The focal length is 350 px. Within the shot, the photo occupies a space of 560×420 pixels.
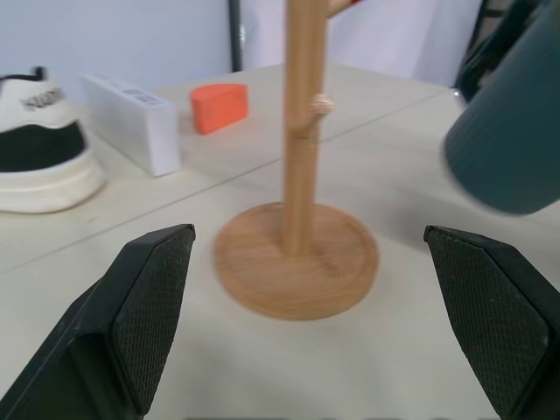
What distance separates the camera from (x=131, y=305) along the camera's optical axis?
0.205ft

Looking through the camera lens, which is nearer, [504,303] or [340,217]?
[504,303]

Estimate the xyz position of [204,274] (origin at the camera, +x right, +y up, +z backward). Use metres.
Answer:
(-0.055, -0.045, -0.252)

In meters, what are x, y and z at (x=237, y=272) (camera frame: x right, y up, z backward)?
(-0.030, -0.042, -0.241)

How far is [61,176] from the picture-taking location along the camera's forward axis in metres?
0.298

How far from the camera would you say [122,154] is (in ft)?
1.348

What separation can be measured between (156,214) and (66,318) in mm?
262

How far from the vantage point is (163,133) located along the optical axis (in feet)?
1.152

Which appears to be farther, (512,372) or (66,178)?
(66,178)

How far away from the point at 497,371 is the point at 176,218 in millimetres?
274

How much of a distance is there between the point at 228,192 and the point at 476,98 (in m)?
0.225

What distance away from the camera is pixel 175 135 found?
0.360m

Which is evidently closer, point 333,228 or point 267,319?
point 267,319

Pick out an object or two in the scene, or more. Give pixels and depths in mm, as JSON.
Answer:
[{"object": "white box", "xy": [134, 134], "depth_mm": 368}]

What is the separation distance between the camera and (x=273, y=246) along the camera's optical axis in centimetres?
26.2

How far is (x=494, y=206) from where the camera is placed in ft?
0.632

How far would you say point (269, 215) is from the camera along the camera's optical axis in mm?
294

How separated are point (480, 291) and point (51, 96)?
32.8cm
